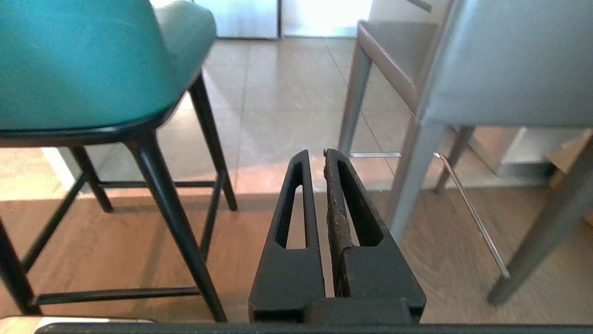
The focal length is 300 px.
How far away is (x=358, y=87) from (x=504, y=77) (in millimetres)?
408

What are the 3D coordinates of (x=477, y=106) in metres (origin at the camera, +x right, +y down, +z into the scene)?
(0.254, -0.086, 0.421)

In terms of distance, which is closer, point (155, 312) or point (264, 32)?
point (155, 312)

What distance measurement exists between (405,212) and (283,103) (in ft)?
3.655

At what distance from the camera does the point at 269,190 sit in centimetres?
106.4

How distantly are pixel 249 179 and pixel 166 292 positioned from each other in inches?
21.14

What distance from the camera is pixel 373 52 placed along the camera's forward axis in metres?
0.612

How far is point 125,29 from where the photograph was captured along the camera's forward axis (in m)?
0.294

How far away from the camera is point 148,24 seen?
311 millimetres

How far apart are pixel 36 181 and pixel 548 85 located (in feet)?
4.626

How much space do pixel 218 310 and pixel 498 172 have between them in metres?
1.100

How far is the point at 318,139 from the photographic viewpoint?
130.7cm

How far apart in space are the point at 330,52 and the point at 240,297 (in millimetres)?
1817

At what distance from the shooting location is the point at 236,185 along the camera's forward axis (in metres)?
1.078

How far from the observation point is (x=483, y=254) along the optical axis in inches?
34.91

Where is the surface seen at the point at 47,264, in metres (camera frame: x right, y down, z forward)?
(-0.664, 0.257, 0.788)

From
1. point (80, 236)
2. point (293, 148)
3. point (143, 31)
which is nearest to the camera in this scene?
point (143, 31)

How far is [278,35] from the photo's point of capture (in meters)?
2.264

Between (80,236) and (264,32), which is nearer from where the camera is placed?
(80,236)

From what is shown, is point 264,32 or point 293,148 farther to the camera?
point 264,32

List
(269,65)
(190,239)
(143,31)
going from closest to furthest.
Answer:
(143,31)
(190,239)
(269,65)

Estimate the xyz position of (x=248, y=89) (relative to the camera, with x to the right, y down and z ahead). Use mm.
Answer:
(-271, -431, 1643)

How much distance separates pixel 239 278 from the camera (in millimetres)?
796
